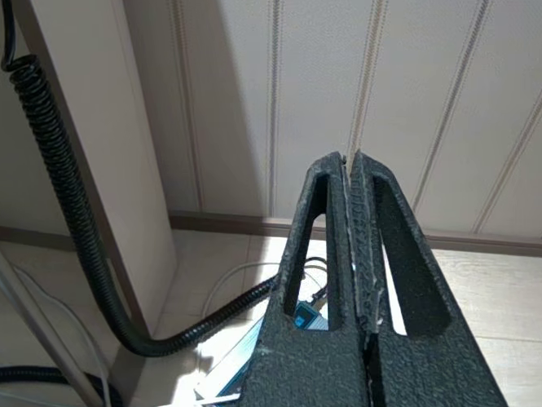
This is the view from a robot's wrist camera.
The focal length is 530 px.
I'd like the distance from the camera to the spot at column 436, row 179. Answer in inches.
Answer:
Its depth is about 32.0 in.
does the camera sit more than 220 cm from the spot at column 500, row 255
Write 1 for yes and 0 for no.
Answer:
0
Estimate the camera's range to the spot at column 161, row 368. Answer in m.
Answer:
Somewhere near 0.850 m.
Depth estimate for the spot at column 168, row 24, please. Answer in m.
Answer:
I'd estimate 0.682 m.
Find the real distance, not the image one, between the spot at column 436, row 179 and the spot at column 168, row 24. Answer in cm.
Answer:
Close to 45.4 cm.
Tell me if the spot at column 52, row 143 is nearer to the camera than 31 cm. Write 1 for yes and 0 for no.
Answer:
0
